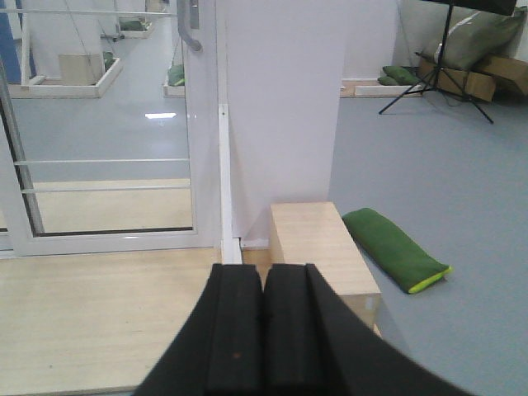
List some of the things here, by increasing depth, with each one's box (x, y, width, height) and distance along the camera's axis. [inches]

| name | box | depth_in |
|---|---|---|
| green cushion | [120, 18, 26, 13] | 48.0 |
| wooden platform | [0, 248, 219, 148] | 49.0 |
| cardboard box | [59, 54, 46, 32] | 49.9 |
| wooden platform | [8, 58, 115, 40] | 50.6 |
| green cushion | [167, 64, 18, 23] | 51.4 |
| wooden platform | [270, 202, 111, 126] | 53.0 |
| green cushion | [342, 208, 110, 86] | 61.1 |
| cardboard box | [417, 59, 79, 42] | 141.0 |
| green cushion | [378, 76, 21, 10] | 154.3 |

